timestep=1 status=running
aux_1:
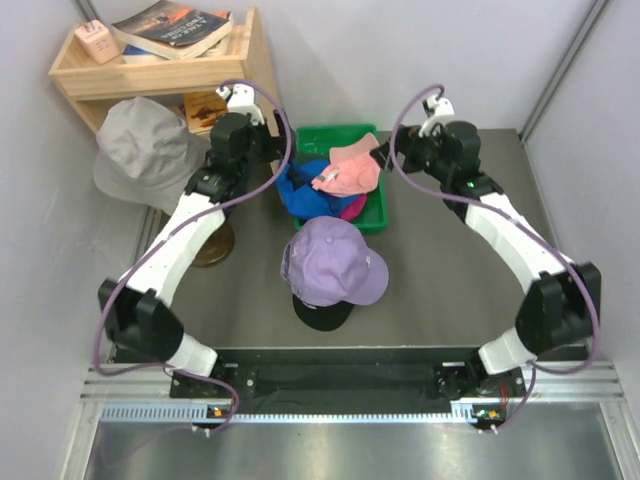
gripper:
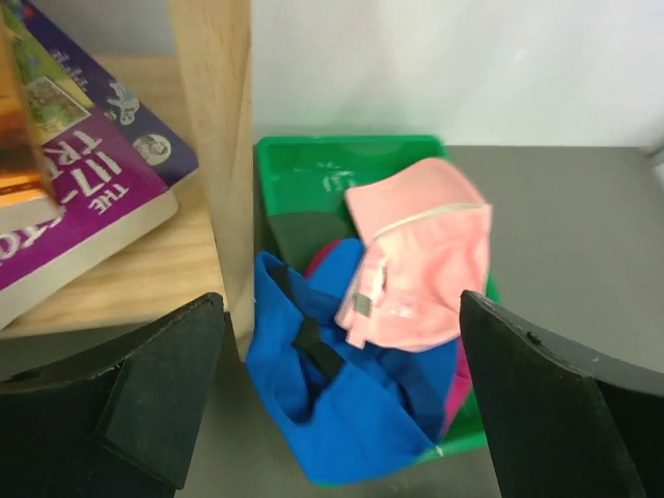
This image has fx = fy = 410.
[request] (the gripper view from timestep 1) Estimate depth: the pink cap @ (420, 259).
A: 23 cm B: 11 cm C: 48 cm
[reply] C
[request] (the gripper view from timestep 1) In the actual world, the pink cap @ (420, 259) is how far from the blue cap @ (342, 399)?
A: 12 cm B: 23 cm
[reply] B
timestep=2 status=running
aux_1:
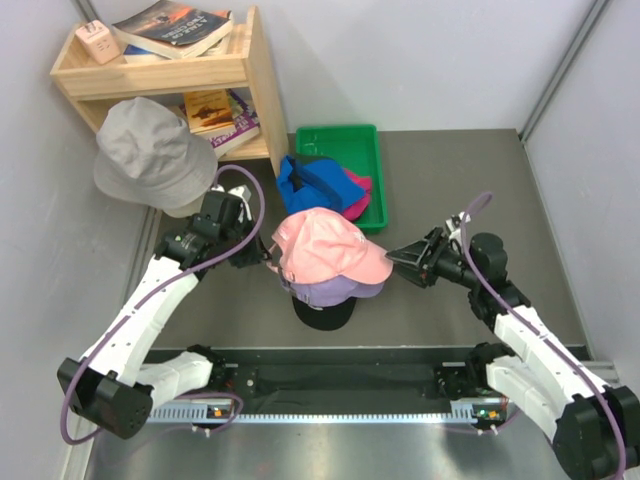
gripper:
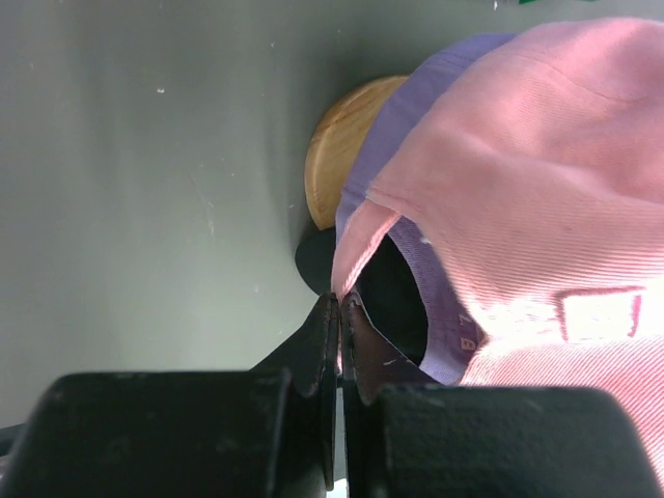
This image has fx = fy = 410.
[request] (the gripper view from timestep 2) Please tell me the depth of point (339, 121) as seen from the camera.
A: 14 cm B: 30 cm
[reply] B
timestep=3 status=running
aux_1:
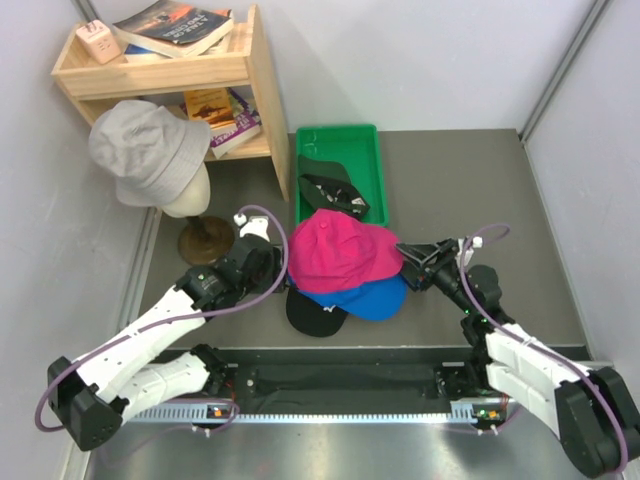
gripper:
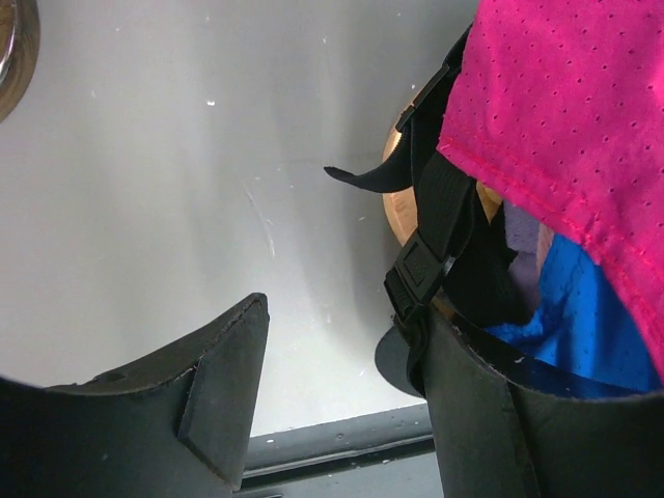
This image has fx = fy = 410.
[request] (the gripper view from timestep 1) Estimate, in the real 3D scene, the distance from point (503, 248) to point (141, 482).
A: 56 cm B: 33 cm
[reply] A
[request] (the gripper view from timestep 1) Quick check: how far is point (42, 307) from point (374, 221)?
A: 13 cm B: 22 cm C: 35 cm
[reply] C
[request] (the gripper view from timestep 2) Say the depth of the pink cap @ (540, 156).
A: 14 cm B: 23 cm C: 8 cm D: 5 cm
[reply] A
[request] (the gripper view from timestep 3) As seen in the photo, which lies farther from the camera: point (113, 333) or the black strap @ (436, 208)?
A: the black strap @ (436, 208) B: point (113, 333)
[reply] B
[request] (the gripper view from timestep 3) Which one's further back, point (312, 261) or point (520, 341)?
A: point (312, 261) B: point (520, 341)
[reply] A
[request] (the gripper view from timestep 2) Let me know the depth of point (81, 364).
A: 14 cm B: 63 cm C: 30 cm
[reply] C
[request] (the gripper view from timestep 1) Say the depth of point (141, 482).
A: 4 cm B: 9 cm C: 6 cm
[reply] B
